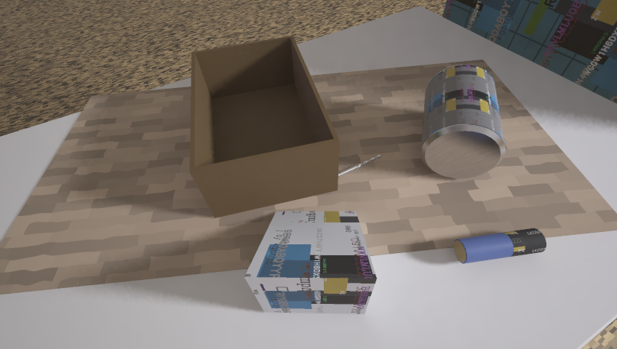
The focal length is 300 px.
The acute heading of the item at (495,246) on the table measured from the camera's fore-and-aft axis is 86°.
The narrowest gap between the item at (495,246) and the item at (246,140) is 12.0 centimeters.
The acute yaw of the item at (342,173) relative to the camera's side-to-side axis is 28°.
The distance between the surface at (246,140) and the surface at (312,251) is 19.8 centimeters.
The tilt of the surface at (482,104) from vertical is 76°.
